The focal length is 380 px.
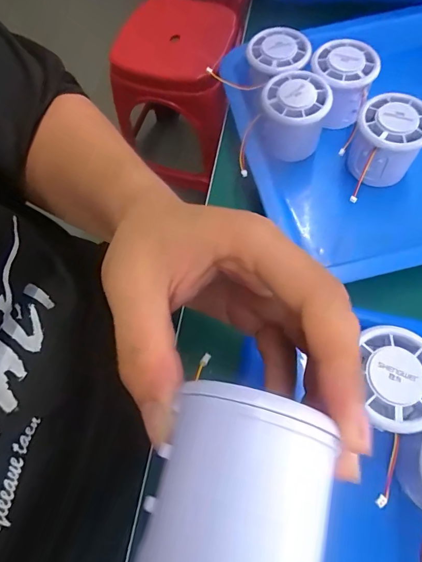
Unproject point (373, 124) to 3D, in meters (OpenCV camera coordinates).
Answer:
(0.125, -0.121, 0.279)

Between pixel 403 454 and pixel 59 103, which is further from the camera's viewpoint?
pixel 59 103

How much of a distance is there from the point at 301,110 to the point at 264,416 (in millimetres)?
256

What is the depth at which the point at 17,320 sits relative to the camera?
29.2 cm

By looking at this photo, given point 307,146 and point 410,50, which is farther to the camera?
point 410,50

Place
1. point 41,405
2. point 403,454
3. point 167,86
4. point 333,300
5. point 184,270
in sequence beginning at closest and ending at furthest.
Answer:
point 333,300
point 184,270
point 403,454
point 41,405
point 167,86

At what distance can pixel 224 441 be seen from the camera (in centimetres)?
11.3

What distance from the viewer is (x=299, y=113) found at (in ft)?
0.951

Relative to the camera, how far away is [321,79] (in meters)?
0.301

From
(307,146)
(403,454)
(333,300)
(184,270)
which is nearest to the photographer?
(333,300)

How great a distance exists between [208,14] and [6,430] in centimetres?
93.7

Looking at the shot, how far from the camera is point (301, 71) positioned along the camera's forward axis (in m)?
0.304

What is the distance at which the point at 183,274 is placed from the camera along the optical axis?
162 mm

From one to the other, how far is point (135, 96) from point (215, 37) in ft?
0.782

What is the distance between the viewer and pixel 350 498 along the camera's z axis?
0.818 feet

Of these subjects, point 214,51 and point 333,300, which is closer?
point 333,300

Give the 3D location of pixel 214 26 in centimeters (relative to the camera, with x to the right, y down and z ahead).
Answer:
(0.8, -60.6, 84.7)

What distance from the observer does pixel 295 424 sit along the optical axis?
110mm

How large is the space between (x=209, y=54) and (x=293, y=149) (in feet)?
2.332

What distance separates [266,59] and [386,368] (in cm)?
26.7

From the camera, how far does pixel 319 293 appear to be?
13.4 cm

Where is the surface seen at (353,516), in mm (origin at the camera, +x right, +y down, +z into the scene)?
(88, 143, 246)

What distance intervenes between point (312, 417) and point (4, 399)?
237 millimetres
